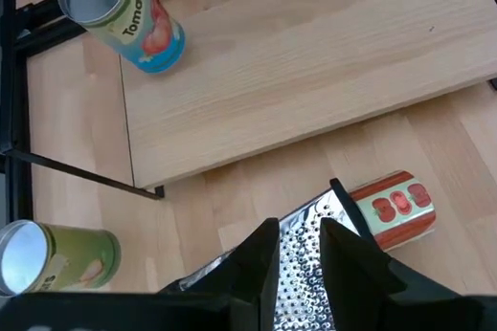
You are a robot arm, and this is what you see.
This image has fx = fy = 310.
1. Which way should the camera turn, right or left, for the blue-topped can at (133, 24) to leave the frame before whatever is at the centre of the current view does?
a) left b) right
b) right
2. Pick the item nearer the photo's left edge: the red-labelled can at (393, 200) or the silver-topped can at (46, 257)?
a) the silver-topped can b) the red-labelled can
a) the silver-topped can
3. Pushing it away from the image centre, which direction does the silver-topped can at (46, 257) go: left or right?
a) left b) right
a) left
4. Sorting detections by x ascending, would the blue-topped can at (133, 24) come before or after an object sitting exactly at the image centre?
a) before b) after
a) before
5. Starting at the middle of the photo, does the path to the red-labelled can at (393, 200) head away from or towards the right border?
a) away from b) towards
b) towards
